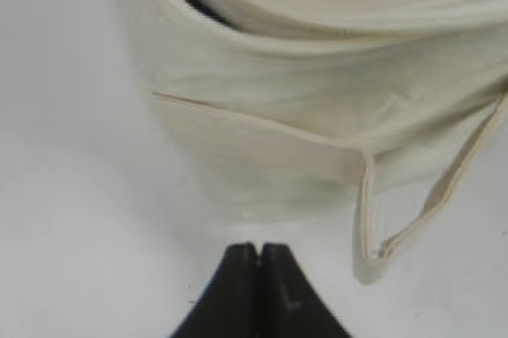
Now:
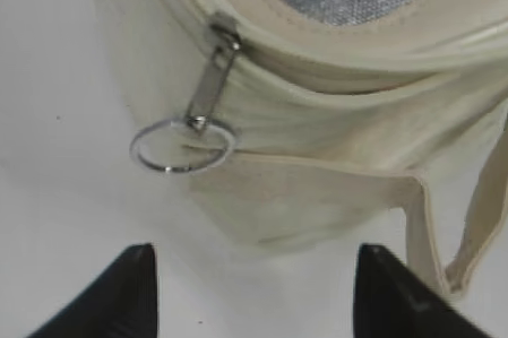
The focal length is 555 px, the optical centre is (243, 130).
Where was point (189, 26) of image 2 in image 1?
moved
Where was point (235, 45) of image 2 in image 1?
moved
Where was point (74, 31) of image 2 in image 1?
[99, 16]
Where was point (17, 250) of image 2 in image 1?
[32, 221]
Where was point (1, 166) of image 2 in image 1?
[23, 142]
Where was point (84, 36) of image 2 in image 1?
[108, 22]
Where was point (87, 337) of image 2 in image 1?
on the gripper
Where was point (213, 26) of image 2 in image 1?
moved
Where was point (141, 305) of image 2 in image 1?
on the gripper
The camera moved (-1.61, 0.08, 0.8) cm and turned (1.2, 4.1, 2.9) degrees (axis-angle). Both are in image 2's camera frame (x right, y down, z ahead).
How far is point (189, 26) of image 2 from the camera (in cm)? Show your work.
Match in image 1: it moved, so can't triangulate
Estimated depth ≈ 15.4 cm
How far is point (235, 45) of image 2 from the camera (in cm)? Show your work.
Match in image 1: it moved, so can't triangulate
Estimated depth ≈ 14.0 cm
